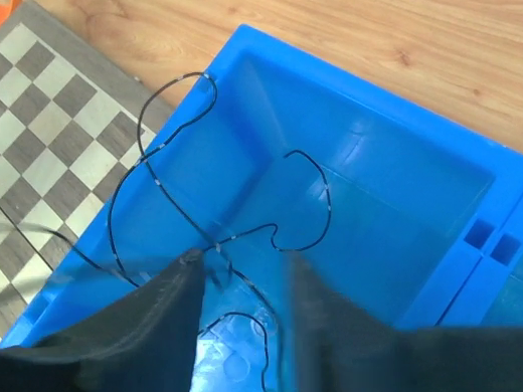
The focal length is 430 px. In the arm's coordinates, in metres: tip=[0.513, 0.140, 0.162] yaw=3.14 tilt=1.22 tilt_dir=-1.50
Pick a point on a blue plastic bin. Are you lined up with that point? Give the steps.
Blue plastic bin: pixel (428, 183)
Going straight down, the gripper lands at: (299, 307)
Offset right in the image ≈ 0.077 m
Offset up in the image ≈ 0.051 m
Image right, in the arm's axes = (cos(yaw), sin(yaw)) = (cos(3.14), sin(3.14)) = (-1.000, 0.002)
Image up, in the arm's axes = (-sin(yaw), cos(yaw)) = (-0.002, -1.000)
Move = offset right × image right + offset up × image up = 0.077 × (-1.000, 0.002) + 0.051 × (-0.002, -1.000) = (-0.077, -0.051) m
New position = tip + move = (0.513, 0.140) + (-0.077, -0.051) = (0.436, 0.089) m
Length of the move = √((-0.077)² + (-0.051)²) = 0.092 m
Lined up (within 0.02 m)? 0.092 ≥ 0.02, so no
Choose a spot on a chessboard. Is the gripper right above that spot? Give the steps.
Chessboard: pixel (11, 155)
Going straight down, the gripper lands at: (299, 307)
Offset right in the image ≈ -0.225 m
Offset up in the image ≈ 0.124 m
Image right, in the arm's axes = (cos(yaw), sin(yaw)) = (cos(3.14), sin(3.14)) = (-1.000, 0.002)
Image up, in the arm's axes = (-sin(yaw), cos(yaw)) = (-0.002, -1.000)
Move = offset right × image right + offset up × image up = -0.225 × (-1.000, 0.002) + 0.124 × (-0.002, -1.000) = (0.225, -0.124) m
New position = tip + move = (0.513, 0.140) + (0.225, -0.124) = (0.738, 0.016) m
Length of the move = √(0.225² + (-0.124)²) = 0.257 m
Lined up (within 0.02 m)? 0.257 ≥ 0.02, so no
